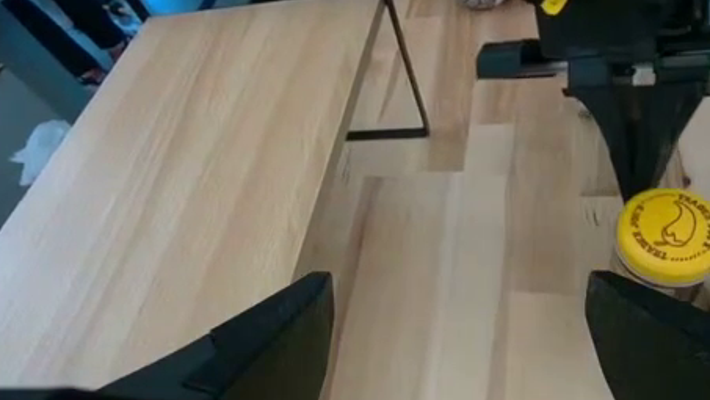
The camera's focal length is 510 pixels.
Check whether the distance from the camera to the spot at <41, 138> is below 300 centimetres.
Yep.
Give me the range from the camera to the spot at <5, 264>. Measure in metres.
That's 0.298 metres.
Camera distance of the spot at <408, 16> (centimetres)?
It's 58.6 centimetres away.
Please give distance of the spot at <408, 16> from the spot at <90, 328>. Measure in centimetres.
Approximately 47.0 centimetres.
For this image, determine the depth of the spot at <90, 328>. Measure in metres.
I'd say 0.253 metres.
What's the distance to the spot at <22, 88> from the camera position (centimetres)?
241.6 centimetres from the camera.
